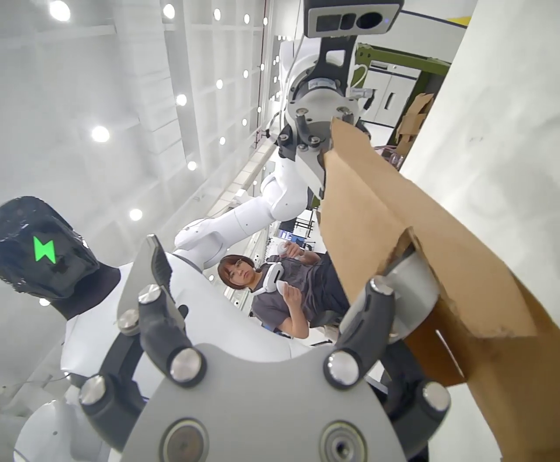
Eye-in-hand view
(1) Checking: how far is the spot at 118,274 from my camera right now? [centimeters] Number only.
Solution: 43.4
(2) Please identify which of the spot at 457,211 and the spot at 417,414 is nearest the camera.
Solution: spot at 417,414
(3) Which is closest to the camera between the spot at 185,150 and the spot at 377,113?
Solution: spot at 377,113
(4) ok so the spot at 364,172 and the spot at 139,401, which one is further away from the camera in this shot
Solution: spot at 364,172
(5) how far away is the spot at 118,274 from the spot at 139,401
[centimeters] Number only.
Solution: 47.1
